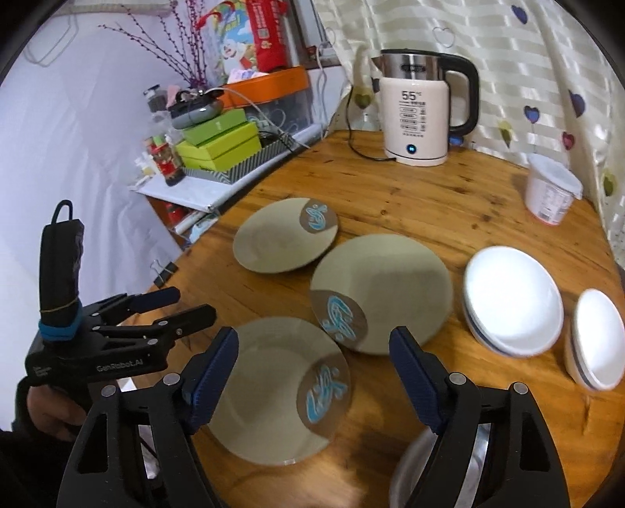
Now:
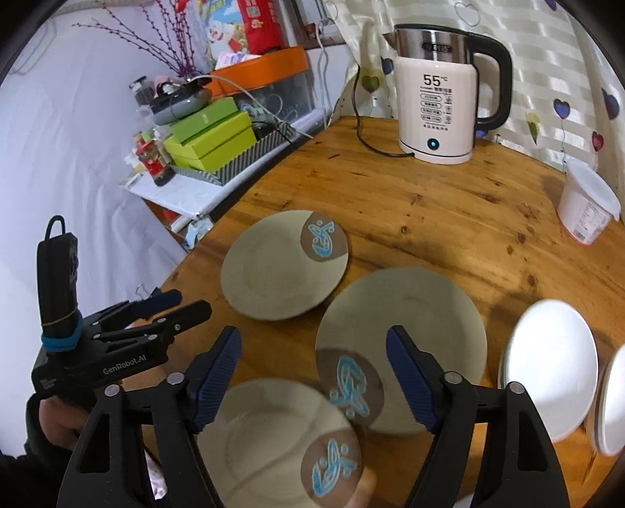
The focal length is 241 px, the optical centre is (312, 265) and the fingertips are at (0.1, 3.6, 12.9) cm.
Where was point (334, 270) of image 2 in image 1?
[326, 238]
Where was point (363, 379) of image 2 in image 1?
[349, 312]
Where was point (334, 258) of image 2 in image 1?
[326, 229]
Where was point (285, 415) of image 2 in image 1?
[283, 348]
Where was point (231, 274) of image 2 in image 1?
[241, 244]
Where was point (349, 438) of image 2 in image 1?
[339, 361]
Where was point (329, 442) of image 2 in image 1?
[321, 368]
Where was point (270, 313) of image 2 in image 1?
[272, 268]
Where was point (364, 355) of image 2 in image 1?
[349, 296]
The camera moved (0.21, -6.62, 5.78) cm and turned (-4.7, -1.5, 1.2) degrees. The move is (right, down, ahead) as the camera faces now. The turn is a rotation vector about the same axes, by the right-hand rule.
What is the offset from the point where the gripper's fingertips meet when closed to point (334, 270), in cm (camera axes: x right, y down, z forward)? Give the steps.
Same point in image 1: (326, 238)
Lens distortion: small
Corrected for the turn = (326, 238) rotated by (4.7, 1.5, -1.2) degrees = (332, 217)
Shift in y = 217 - 270 = -53 px
Pixels from centre = 217 - 265 = -48 px
Depth = (focal length · move down - pixels from centre · move ahead) / shift = (241 · (-6.62) - (-48) · 5.78) / (-53) = (-1595.42 - (-277.44)) / (-53) = -1317.98 / (-53) = 24.9 cm
Right of the camera ≈ 2.4 cm
Down from the camera ≈ 0.6 cm
From the fingertips = (right, down, depth) - fingertips = (2.4, 0.6, 24.9) - (0.1, 3.6, 12.9) = (2.3, -3.0, 12.0) cm
Between the fingers? no
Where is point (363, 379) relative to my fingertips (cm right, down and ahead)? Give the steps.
Same point in image 1: (349, 312)
Lens distortion: too large to triangulate
Depth by eye ≈ 18.0 cm
Right of the camera ≈ 4.3 cm
Down from the camera ≈ 9.4 cm
From the fingertips = (right, down, depth) - fingertips = (4.3, 9.4, 18.0) - (0.1, 3.6, 12.9) = (4.2, 5.8, 5.1) cm
Between the fingers? no
